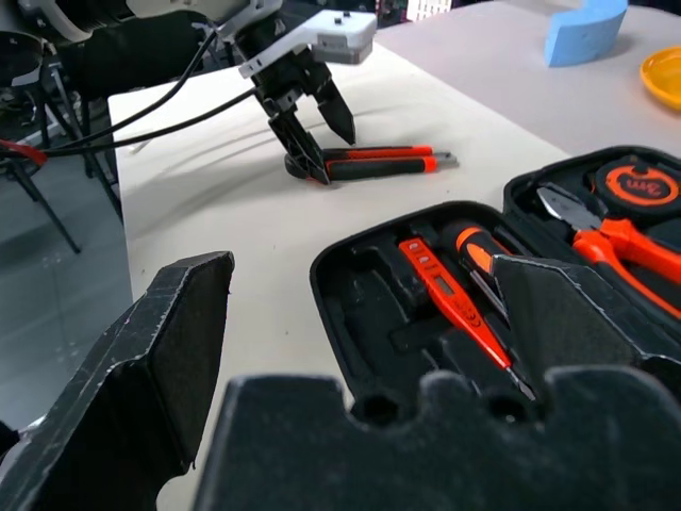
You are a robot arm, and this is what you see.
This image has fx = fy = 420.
measured depth of point (215, 211):
370 millimetres
point (231, 213) z-depth:
364 millimetres
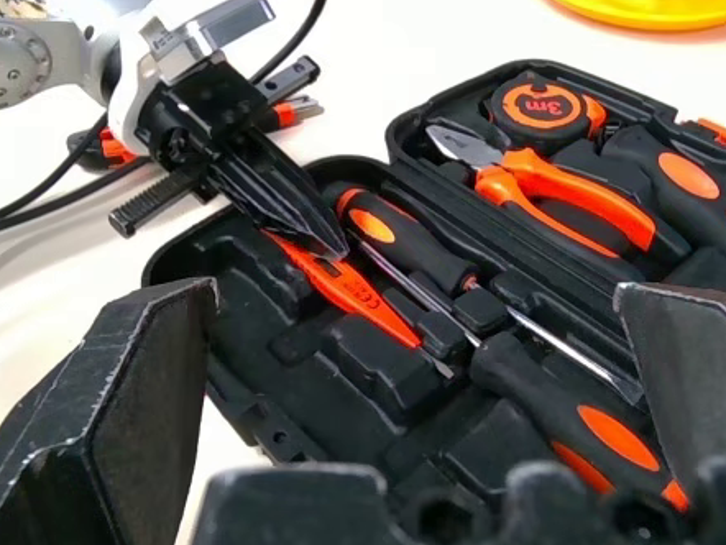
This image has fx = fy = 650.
measured depth of point (578, 145):
345 millimetres
point (636, 2) z-depth:
510 millimetres
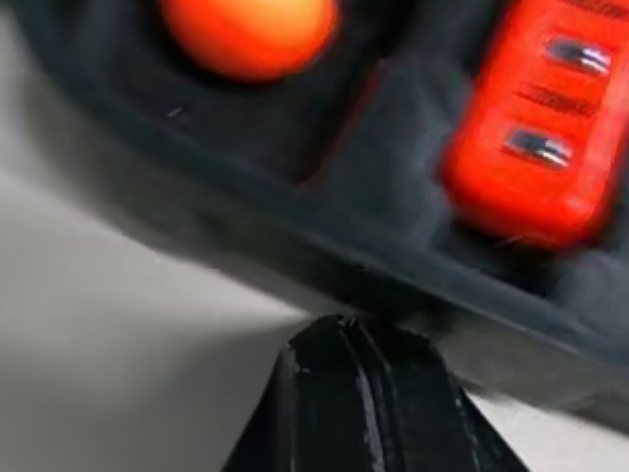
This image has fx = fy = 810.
measured depth of point (208, 135):
97 millimetres
point (532, 7) z-depth:
102 millimetres
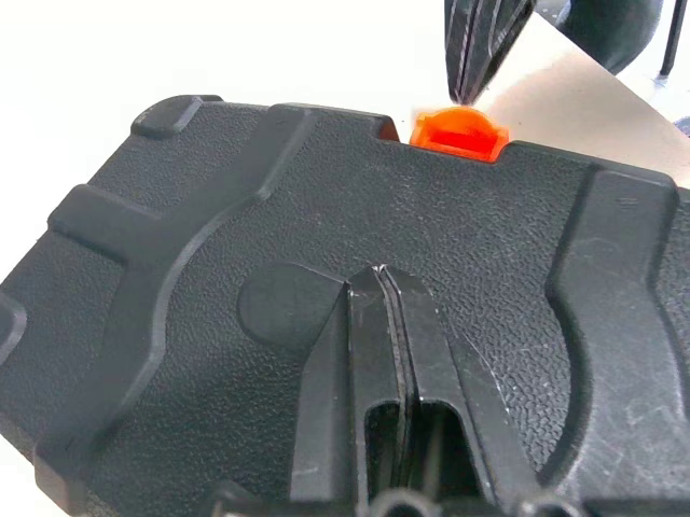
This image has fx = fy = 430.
measured depth of point (473, 189):
113 millimetres
point (215, 140) z-depth:
152 millimetres
